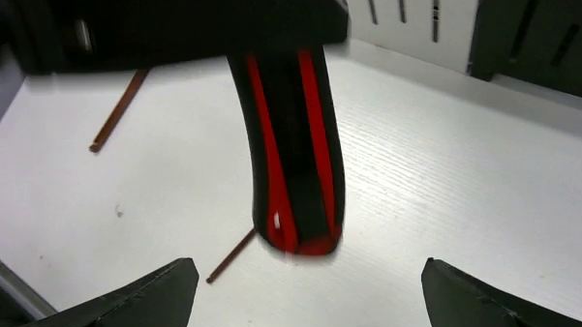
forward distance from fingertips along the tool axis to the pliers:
3.0 centimeters
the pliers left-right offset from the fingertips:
0.6 centimeters to the left
